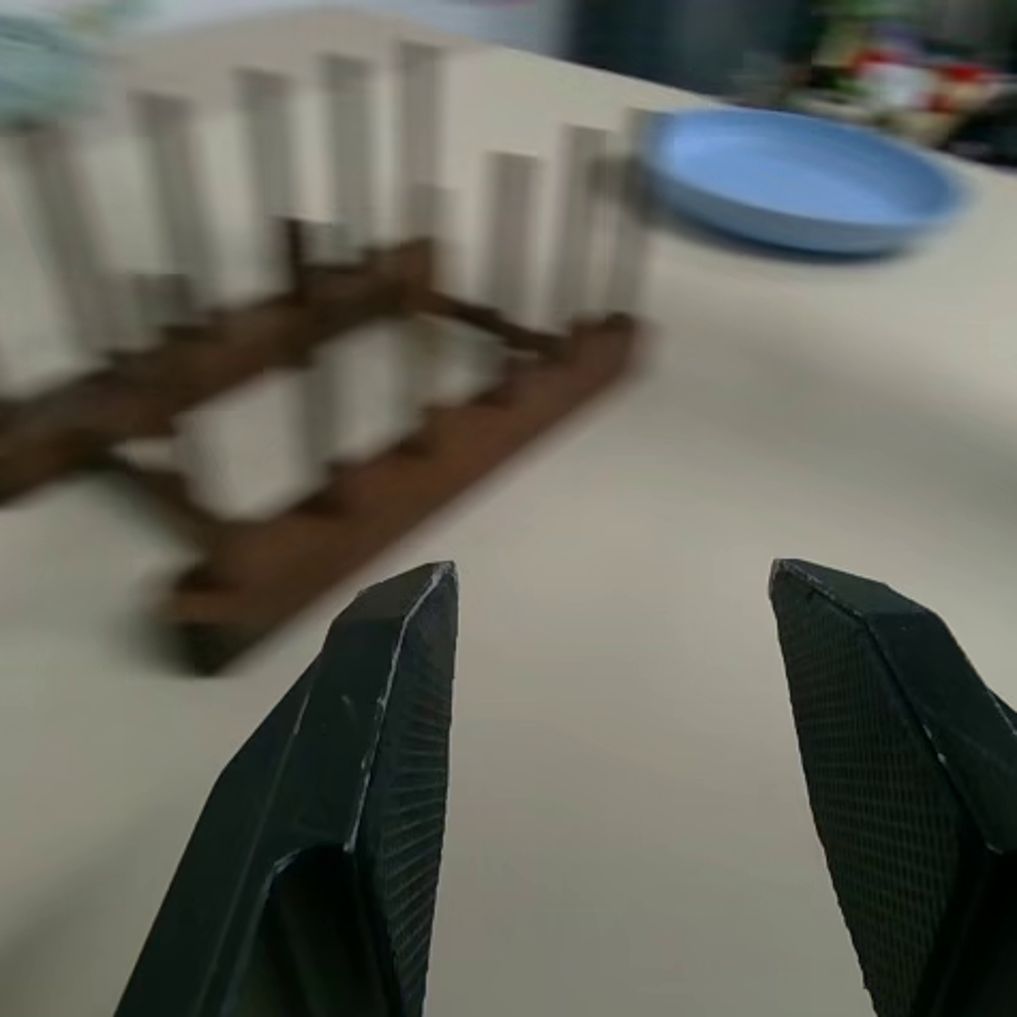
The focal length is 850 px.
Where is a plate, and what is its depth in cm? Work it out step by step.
Location: (859, 198)
Edges: (647, 154), (957, 211)
Size in pixels = √((957 - 647)² + (211 - 154)²) = 315 px
Actual size ≈ 17.7 cm
Depth = focal length · actual size / size in pixels = 850 · 17.7 / 315 = 47.8 cm
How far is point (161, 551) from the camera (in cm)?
22.9
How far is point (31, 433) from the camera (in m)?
0.237
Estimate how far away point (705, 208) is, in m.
0.445
